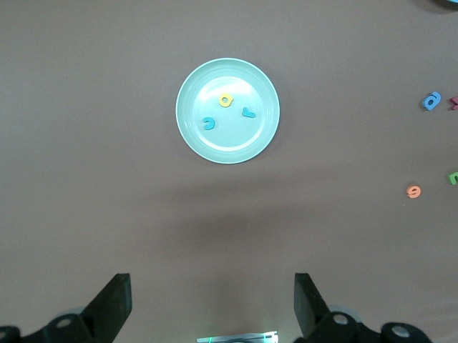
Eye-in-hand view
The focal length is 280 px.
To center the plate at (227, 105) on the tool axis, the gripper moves 0.003 metres to the right and 0.164 metres up.
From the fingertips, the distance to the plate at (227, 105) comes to 0.425 metres.
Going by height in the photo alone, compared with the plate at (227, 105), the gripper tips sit lower.
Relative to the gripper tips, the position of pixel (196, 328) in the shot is lower.
